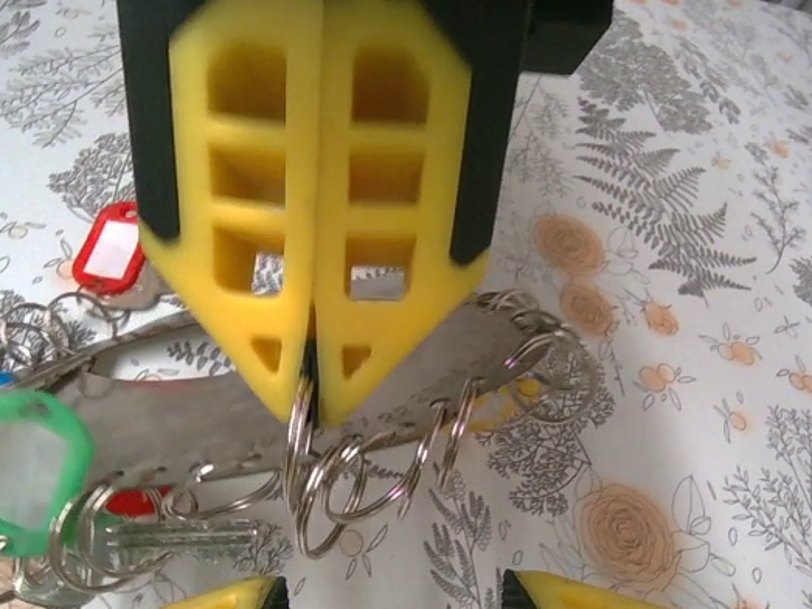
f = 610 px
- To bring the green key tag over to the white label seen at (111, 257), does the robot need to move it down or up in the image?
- Up
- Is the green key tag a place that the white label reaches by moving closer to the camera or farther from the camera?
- Closer
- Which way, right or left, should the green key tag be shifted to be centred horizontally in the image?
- Right
